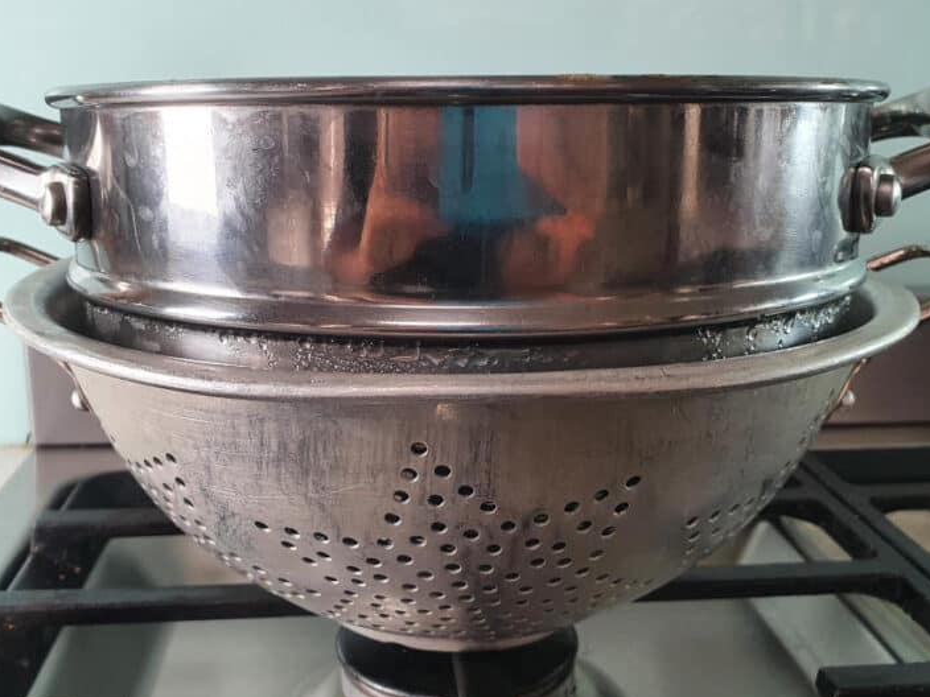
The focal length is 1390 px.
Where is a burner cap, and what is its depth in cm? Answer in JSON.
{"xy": [435, 684], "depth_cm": 46.4}
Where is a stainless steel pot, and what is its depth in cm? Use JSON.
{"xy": [464, 189], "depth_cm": 33.9}
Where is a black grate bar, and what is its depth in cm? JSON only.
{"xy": [120, 607], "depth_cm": 48.6}
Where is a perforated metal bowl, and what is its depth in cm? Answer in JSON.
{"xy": [456, 469], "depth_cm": 35.4}
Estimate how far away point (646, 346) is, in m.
0.360
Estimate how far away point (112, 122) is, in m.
0.370
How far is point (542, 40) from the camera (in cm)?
65.3
